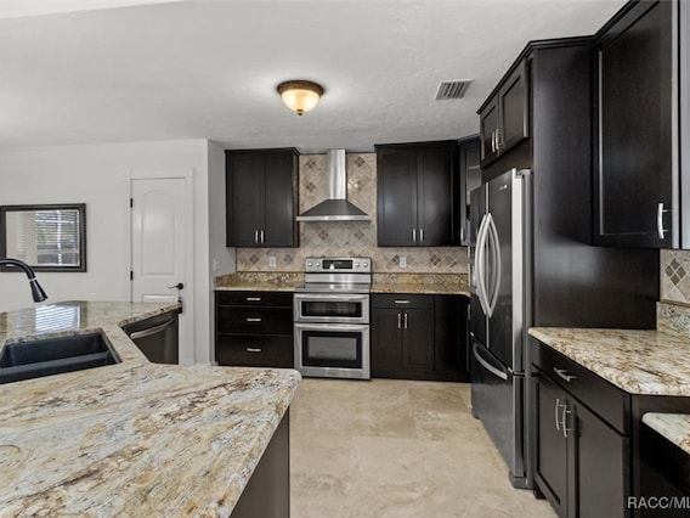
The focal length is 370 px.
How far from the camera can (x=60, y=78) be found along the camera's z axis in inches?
93.5

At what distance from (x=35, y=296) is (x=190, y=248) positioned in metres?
2.30

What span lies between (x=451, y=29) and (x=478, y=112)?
121 cm

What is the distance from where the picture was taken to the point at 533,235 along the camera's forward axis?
2006 mm

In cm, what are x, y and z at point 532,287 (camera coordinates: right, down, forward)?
(99, 15, 201)

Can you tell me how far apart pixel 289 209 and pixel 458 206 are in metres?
1.83

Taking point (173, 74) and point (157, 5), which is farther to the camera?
point (173, 74)

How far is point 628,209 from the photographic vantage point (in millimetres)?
1726

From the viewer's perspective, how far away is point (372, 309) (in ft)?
12.3

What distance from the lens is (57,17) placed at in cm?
175

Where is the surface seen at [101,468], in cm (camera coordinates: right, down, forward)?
(-44, 37, 65)

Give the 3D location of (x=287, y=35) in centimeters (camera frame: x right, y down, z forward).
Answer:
(-31, -117, 194)

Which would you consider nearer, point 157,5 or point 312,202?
point 157,5

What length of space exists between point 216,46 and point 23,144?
327 centimetres

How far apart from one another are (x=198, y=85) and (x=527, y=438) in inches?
117

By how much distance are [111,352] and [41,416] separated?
2.30 ft

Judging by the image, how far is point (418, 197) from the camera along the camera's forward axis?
159 inches

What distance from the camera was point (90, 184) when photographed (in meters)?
3.89

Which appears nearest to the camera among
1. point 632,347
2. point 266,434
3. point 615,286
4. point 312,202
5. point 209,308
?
point 266,434

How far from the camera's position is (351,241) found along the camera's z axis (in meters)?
4.44

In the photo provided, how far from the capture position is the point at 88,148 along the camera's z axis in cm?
387

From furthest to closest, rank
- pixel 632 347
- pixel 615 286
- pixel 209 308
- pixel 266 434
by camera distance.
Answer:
pixel 209 308
pixel 615 286
pixel 632 347
pixel 266 434

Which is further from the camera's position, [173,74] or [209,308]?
[209,308]
